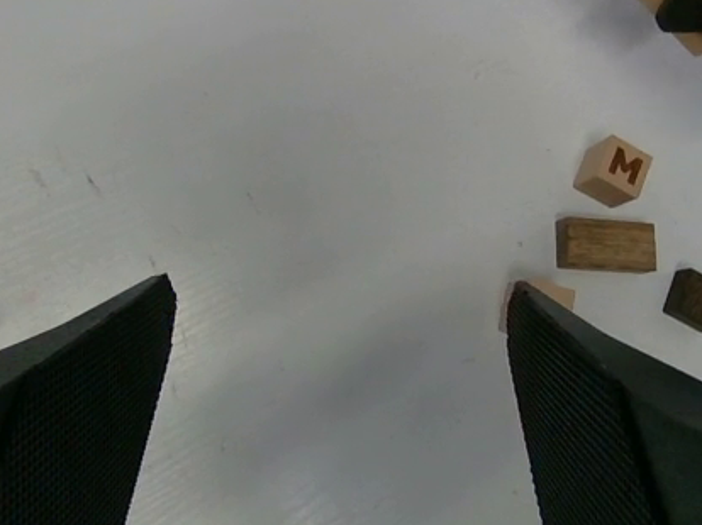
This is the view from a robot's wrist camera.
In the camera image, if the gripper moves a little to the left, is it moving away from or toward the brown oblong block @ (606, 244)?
away from

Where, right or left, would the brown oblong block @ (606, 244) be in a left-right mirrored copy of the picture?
left

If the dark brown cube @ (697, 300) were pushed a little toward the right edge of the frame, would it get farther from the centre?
yes

